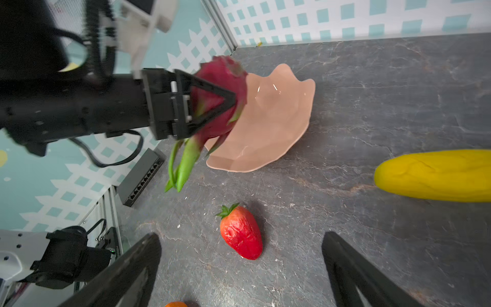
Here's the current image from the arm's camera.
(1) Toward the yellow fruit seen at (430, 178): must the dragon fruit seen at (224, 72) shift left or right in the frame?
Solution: right
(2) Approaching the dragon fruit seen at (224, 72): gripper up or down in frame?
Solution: up
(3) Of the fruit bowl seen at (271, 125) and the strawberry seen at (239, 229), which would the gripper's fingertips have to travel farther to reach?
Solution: the fruit bowl
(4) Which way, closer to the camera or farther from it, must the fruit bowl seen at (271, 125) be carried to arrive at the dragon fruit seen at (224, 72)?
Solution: closer
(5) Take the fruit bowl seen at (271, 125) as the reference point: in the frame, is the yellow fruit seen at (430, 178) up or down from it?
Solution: down
